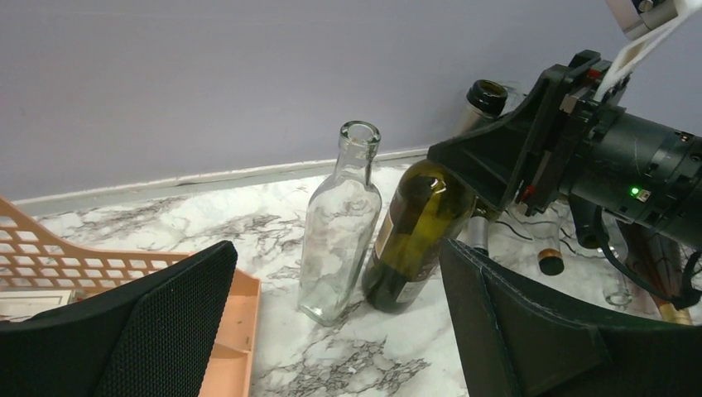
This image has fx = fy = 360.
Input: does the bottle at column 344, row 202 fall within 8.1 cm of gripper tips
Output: no
